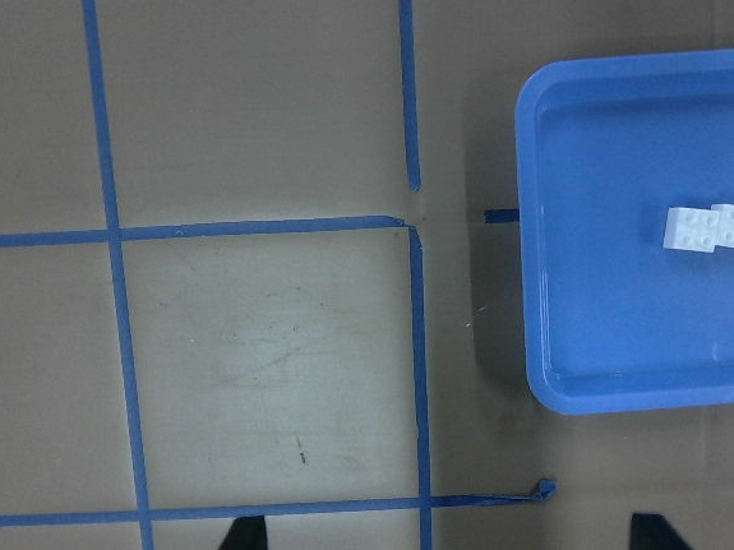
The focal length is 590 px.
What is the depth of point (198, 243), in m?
0.48
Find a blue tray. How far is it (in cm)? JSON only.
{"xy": [638, 324], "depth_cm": 48.8}
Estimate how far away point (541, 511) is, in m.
0.51
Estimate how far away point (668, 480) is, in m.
0.51
